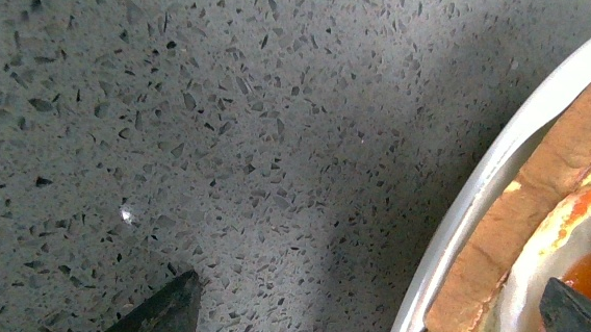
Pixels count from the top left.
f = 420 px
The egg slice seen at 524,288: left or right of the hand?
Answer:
From what I can see, right.
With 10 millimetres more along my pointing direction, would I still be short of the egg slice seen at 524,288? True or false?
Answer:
True.
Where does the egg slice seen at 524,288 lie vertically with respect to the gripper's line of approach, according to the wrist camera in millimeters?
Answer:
Offset is 23 millimetres down.
